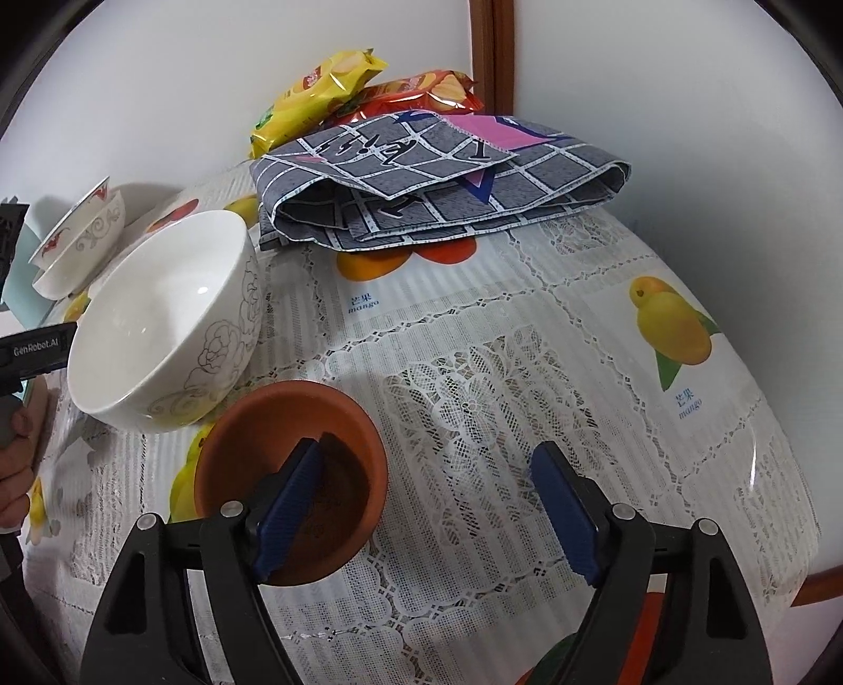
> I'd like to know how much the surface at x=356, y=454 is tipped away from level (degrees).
approximately 49 deg
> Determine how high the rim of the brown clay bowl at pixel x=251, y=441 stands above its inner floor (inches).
approximately 0.9 inches
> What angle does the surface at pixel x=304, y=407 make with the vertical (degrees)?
approximately 40 deg
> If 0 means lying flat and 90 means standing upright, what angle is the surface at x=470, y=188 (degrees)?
approximately 10 deg
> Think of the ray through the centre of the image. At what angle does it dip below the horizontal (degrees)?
approximately 54 deg
